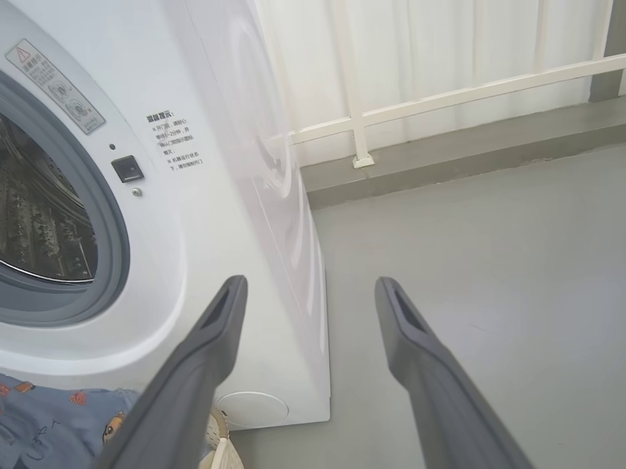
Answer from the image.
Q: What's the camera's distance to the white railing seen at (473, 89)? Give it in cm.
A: Approximately 89.8 cm
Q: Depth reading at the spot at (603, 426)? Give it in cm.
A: Approximately 39.5 cm
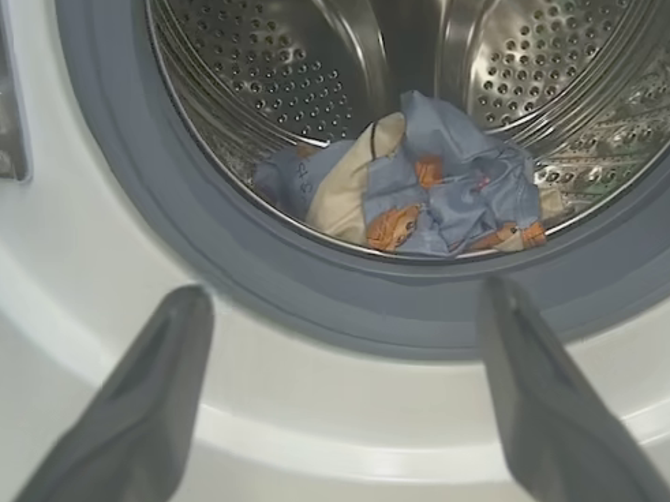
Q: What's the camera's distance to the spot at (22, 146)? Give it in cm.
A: Approximately 26.6 cm
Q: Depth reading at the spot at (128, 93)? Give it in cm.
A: Approximately 25.8 cm
